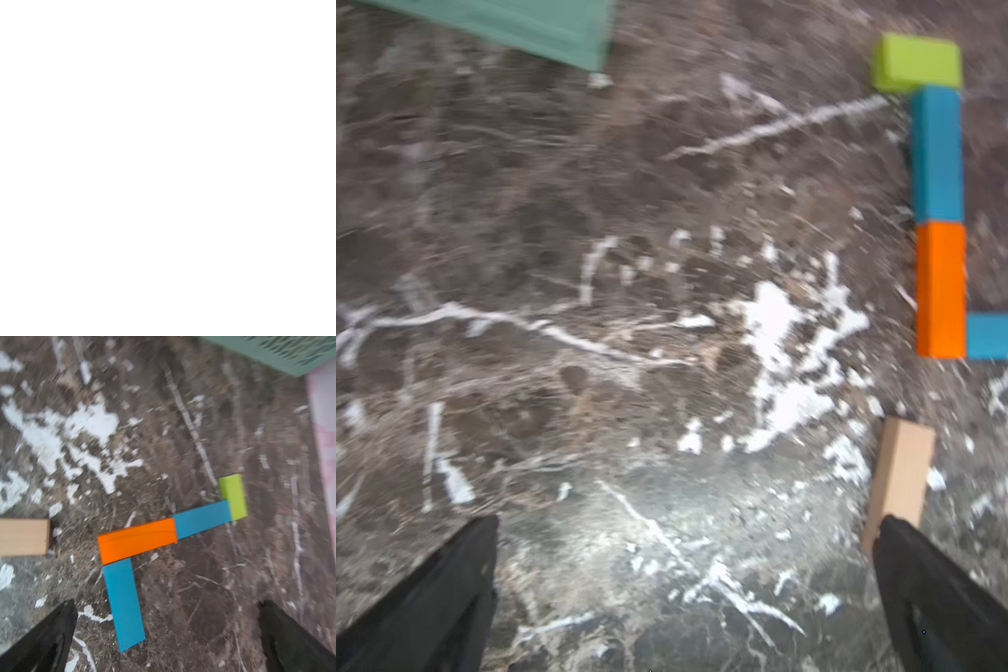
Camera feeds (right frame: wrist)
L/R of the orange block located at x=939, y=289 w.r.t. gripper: right
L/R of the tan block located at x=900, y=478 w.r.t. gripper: right
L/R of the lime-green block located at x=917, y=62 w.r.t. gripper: right
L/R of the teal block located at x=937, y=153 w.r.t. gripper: right
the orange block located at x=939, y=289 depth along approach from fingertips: 19.3 centimetres
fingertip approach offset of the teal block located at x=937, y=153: 23.5 centimetres
